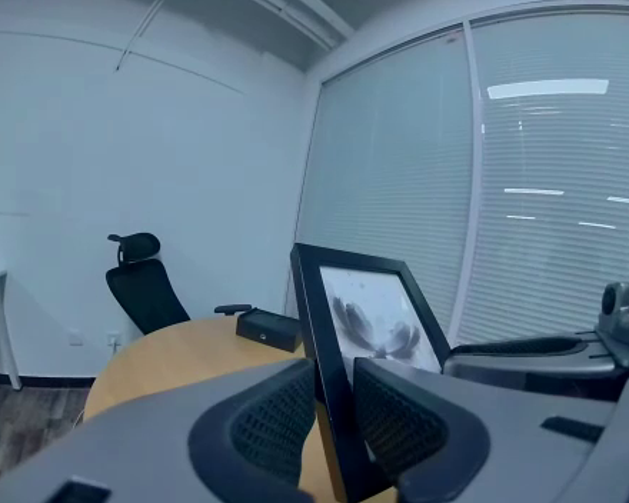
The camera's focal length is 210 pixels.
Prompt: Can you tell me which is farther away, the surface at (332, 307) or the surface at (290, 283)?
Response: the surface at (290, 283)

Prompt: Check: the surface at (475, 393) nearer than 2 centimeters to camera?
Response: no

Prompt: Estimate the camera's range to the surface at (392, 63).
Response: approximately 114.1 centimeters

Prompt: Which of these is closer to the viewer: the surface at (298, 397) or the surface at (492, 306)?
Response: the surface at (298, 397)

